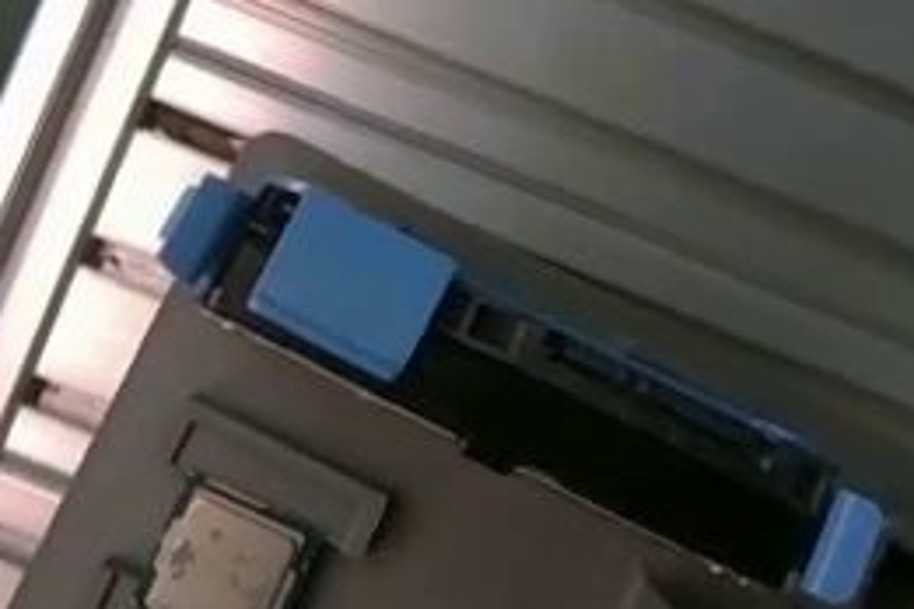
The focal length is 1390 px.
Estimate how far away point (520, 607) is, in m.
0.358
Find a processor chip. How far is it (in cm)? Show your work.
Location: (222, 579)
Opposite edges: (161, 539), (287, 601)
Span in the image = √((287 - 161)² + (601 - 539)²) = 140 px
True span ≈ 3.5 cm
Distance from the camera = focal length · true span / span in the image = 1390 · 3.5 / 140 = 34.8 cm
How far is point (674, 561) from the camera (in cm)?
36.1
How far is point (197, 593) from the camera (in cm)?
34.5
